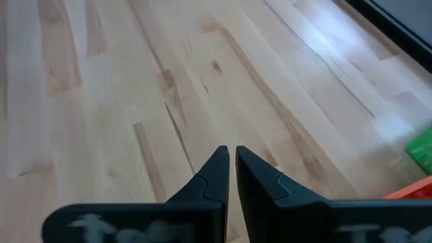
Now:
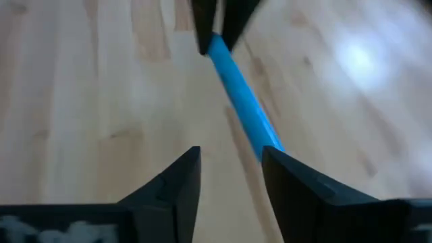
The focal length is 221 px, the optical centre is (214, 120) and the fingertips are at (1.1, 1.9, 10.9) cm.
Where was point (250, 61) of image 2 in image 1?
[159, 73]
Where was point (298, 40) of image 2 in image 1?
[207, 46]
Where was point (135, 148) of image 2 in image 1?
[45, 182]
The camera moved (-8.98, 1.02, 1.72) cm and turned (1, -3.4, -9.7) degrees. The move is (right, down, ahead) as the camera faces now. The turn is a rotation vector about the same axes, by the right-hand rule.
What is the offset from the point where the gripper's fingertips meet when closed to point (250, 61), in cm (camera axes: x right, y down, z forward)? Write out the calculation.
Same point in image 1: (159, 73)
Lens distortion: small
Corrected for the turn = (159, 73) rotated by (-1, 3.4, 9.7) degrees = (181, 70)
Disparity in x = 181 - 250 = -69 px
Pixels from centre = 181 - 214 = -33 px
Depth = (focal length × move right - pixels from centre × move ahead) / disparity = (221 × (-8.98) - (-33) × 1.72) / (-69) = (-1984.58 - (-56.76)) / (-69) = -1927.82 / (-69) = 27.9 cm
Right of the camera = (x - centre x) × depth / focal length = (250 - 214) × 27.9 / 221 = 4.5 cm
Down from the camera = (y - centre y) × depth / focal length = (61 - 120) × 27.9 / 221 = -7.4 cm
From the fingertips = (right, down, depth) - fingertips = (4.5, -7.4, 27.9) - (1.1, 1.9, 10.9) = (3.4, -9.3, 17.0) cm
Between the fingers? no
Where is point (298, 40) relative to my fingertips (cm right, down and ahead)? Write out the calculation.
Same point in image 1: (207, 46)
Lens distortion: small
Corrected for the turn = (207, 46) rotated by (-1, 3.4, 9.7) degrees = (232, 51)
Disparity in x = 232 - 298 = -66 px
Pixels from centre = 232 - 214 = 18 px
Depth = (focal length × move right - pixels from centre × move ahead) / disparity = (221 × (-8.98) - 18 × 1.72) / (-66) = (-1984.58 - 30.96) / (-66) = -2015.54 / (-66) = 30.5 cm
Right of the camera = (x - centre x) × depth / focal length = (298 - 214) × 30.5 / 221 = 11.6 cm
Down from the camera = (y - centre y) × depth / focal length = (40 - 120) × 30.5 / 221 = -11.0 cm
From the fingertips = (right, down, depth) - fingertips = (11.6, -11.0, 30.5) - (1.1, 1.9, 10.9) = (10.5, -12.9, 19.6) cm
Between the fingers? no
